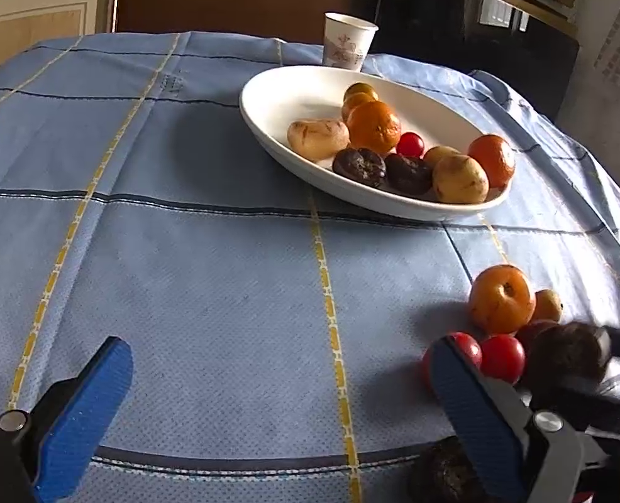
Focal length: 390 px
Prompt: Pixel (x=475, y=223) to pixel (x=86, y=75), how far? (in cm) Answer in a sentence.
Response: A string stretched from pixel (x=475, y=223) to pixel (x=86, y=75) would measure 45.3 cm.

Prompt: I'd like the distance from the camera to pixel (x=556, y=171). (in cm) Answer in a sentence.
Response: Relative to the camera, pixel (x=556, y=171) sits at a depth of 42.4 cm.

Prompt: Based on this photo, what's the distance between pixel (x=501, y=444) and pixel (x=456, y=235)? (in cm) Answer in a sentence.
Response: The distance from pixel (x=501, y=444) to pixel (x=456, y=235) is 23.7 cm.

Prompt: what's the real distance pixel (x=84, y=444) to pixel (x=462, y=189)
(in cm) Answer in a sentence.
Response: Pixel (x=84, y=444) and pixel (x=462, y=189) are 26.6 cm apart.

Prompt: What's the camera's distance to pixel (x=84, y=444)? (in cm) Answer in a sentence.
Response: The range from the camera to pixel (x=84, y=444) is 7.3 cm.

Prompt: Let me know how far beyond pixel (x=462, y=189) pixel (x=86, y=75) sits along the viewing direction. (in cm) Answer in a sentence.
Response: Relative to the camera, pixel (x=86, y=75) is deeper than pixel (x=462, y=189) by 11.1 cm.

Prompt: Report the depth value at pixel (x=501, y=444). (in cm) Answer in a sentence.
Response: Looking through the camera, pixel (x=501, y=444) is about 7.1 cm away.

